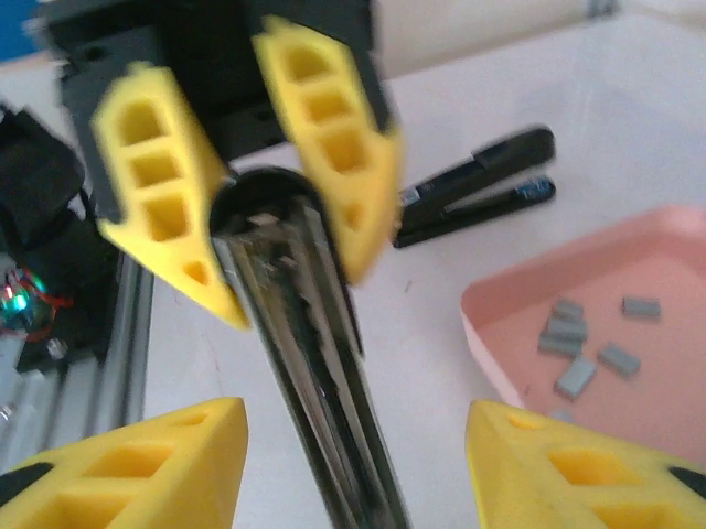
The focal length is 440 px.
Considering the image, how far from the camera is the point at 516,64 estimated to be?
22.50 inches

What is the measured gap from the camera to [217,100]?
14.1 centimetres

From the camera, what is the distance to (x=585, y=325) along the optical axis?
274 mm

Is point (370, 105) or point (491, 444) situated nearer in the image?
point (491, 444)

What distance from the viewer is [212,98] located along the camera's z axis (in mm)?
139

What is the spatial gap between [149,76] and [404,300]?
9.76 inches

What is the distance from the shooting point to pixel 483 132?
0.467 meters

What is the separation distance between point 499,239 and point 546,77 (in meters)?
0.304

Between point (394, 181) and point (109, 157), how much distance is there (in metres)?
0.068

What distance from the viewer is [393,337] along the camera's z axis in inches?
11.87

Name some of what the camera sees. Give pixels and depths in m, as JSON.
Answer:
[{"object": "pink tray", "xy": [496, 320], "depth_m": 0.291}]

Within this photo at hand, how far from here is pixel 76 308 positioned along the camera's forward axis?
36.6 centimetres

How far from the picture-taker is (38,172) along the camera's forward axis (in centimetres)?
31.3

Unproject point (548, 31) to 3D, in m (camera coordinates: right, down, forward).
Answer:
(0.326, -0.385, 0.707)

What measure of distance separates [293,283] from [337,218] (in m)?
0.019

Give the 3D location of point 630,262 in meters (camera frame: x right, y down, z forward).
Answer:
(0.198, -0.001, 0.305)

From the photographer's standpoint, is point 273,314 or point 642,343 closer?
point 273,314

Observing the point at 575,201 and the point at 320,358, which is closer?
the point at 320,358
